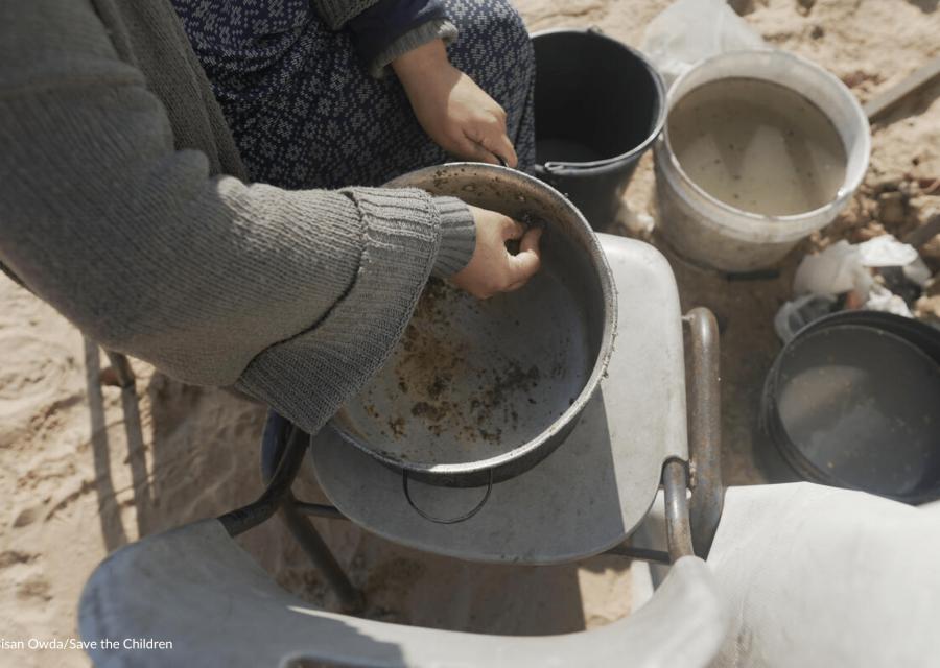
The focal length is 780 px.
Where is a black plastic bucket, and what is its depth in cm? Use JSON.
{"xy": [592, 116], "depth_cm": 132.4}
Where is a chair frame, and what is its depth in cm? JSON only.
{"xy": [676, 474], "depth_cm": 77.4}
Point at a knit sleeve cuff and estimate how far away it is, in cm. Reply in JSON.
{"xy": [413, 43], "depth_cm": 82.1}
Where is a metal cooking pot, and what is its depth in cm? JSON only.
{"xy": [493, 348], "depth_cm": 89.4}
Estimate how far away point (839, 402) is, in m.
1.182
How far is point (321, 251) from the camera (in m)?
0.617
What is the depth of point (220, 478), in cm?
116.1
